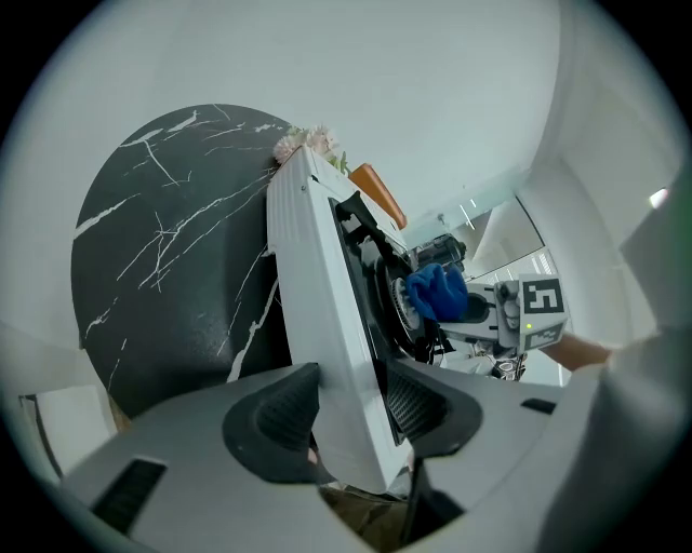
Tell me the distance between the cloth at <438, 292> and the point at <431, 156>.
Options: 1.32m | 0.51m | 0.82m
1.32m
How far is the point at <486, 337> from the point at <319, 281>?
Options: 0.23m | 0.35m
0.23m
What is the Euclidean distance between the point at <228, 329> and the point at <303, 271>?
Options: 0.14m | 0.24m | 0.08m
0.08m
